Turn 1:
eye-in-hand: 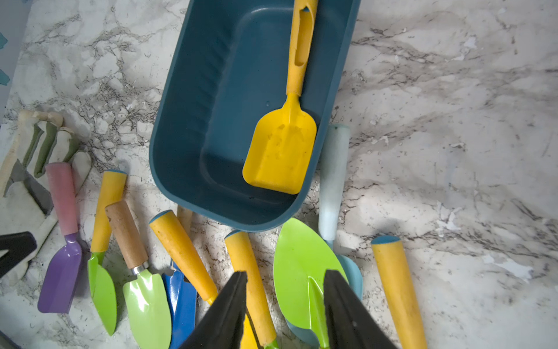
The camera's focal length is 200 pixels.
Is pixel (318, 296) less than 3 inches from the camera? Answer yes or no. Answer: No.
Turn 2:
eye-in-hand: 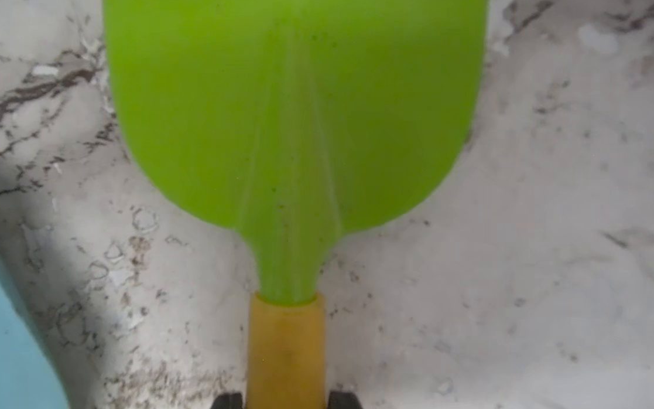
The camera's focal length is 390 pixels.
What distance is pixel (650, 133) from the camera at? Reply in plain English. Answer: From the lens, pixel (650, 133) is about 4.2 inches away.
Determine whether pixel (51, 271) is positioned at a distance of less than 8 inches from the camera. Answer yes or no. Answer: Yes.
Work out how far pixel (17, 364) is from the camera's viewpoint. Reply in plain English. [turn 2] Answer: Pixel (17, 364) has a depth from the camera of 3.5 inches.
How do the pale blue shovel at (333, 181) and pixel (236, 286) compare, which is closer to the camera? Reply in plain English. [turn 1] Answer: Comparing how far the pale blue shovel at (333, 181) and pixel (236, 286) are from the camera, the nearer is pixel (236, 286).
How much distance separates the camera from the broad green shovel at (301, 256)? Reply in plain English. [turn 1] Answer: From where the picture was taken, the broad green shovel at (301, 256) is about 7.5 inches away.
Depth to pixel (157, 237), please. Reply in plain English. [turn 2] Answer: The z-distance from the camera to pixel (157, 237) is 3.8 inches.
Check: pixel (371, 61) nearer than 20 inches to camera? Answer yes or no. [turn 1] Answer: Yes.
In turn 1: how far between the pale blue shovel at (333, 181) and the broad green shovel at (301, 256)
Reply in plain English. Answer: As the crow flies, the pale blue shovel at (333, 181) to the broad green shovel at (301, 256) is 3.0 inches.
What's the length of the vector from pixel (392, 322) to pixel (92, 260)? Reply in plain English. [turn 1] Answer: The segment joining pixel (392, 322) and pixel (92, 260) has a length of 14.2 inches.
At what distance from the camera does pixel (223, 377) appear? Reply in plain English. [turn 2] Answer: The camera is separated from pixel (223, 377) by 4.2 inches.
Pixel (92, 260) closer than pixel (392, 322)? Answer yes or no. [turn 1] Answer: No.
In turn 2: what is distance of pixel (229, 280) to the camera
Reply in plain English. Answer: The range from the camera to pixel (229, 280) is 4.0 inches.
